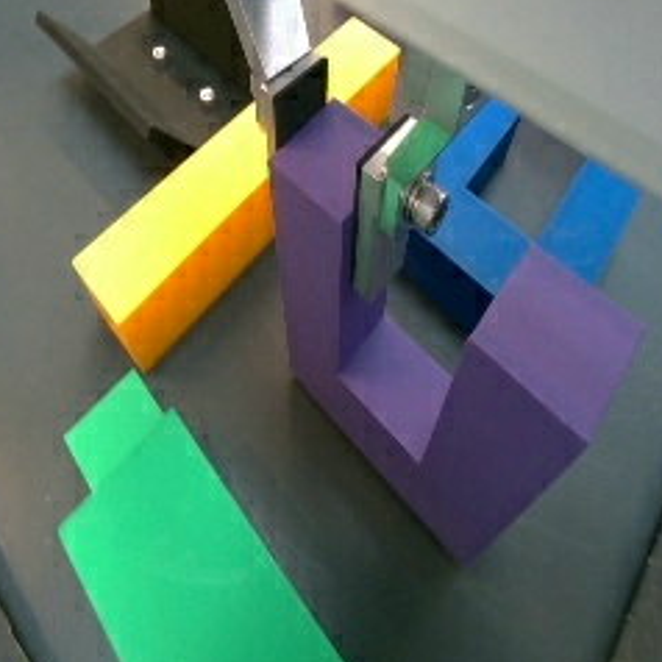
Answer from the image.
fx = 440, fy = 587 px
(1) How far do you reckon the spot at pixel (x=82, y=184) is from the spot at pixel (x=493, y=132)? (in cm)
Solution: 24.4 cm
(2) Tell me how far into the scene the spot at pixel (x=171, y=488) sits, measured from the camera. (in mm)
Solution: 92 mm
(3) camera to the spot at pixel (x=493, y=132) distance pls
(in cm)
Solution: 24.3 cm
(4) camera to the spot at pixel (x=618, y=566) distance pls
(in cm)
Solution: 18.7 cm
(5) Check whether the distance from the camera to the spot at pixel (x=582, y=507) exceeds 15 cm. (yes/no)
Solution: yes
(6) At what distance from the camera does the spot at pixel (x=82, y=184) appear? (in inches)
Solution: 10.1 in
